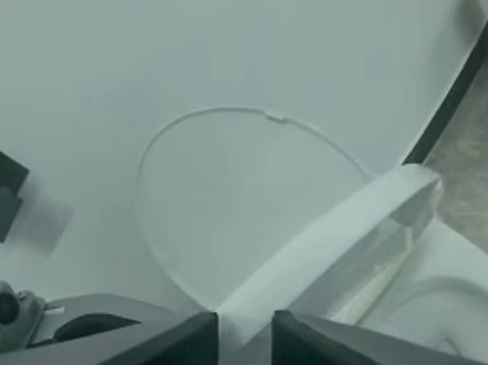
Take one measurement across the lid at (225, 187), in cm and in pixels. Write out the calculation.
Actual size ~ 31.2 cm
Edge pixels: (150, 251), (302, 124)
Size in pixels = sqrt((302 - 150)**2 + (251 - 124)**2) = 198 px
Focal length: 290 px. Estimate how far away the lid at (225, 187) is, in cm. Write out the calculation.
Depth = focal length * actual size / size in pixels = 290 * 31.2 / 198 = 45.7 cm
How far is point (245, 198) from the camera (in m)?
0.444
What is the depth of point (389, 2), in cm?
73.1
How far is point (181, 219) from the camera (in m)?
0.438
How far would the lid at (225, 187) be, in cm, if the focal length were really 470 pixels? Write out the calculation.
Depth = focal length * actual size / size in pixels = 470 * 31.2 / 198 = 74.1 cm
